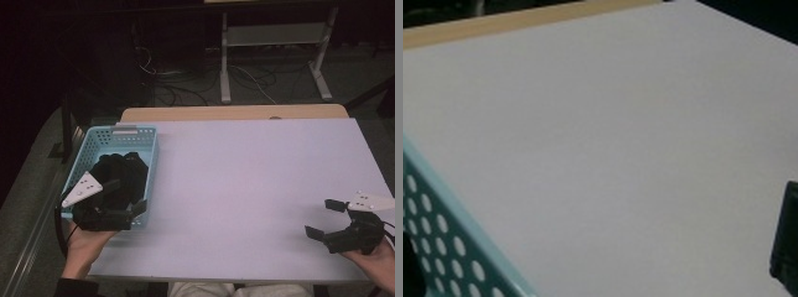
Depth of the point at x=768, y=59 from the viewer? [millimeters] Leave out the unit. 607
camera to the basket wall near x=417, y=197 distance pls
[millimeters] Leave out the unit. 191
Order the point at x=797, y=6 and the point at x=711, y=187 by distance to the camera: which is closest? point at x=711, y=187
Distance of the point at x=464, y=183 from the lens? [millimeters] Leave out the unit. 307
